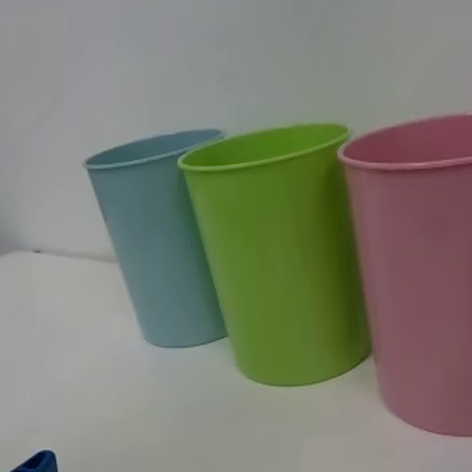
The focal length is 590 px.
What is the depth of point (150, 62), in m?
0.731
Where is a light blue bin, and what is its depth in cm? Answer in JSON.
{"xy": [150, 219], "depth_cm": 61.0}
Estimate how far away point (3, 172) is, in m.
1.050
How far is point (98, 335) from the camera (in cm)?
76.3
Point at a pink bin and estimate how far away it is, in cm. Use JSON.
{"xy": [457, 249], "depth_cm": 38.8}
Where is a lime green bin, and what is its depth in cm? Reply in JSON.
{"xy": [275, 228], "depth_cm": 49.2}
